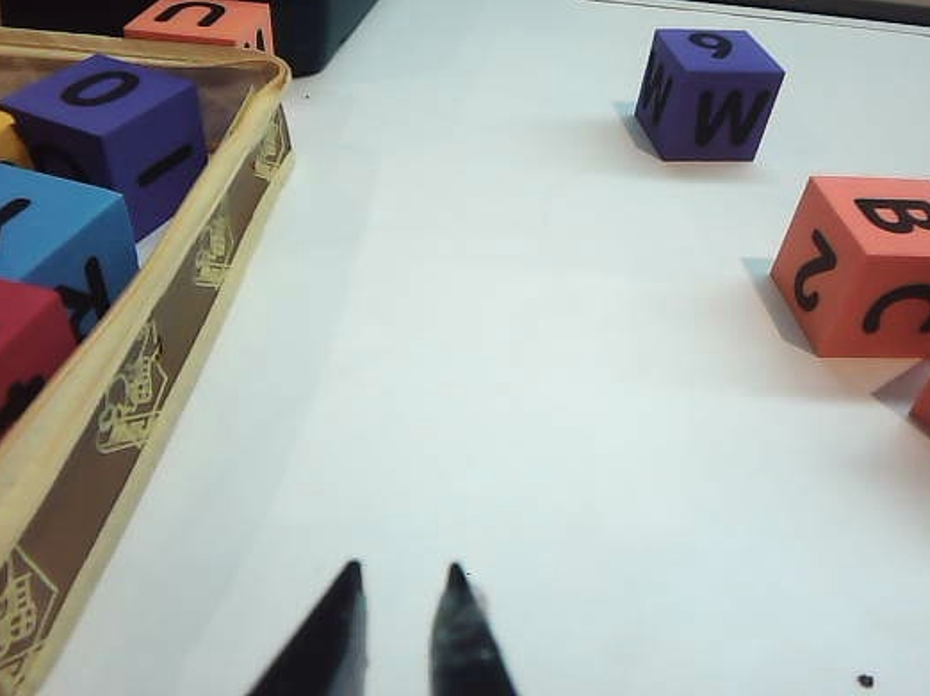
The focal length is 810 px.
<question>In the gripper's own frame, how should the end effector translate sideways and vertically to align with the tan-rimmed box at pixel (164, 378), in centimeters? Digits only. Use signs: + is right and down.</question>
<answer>[-9.1, 7.2]</answer>
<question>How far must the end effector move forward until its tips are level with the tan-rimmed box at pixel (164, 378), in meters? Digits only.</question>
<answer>0.139</answer>
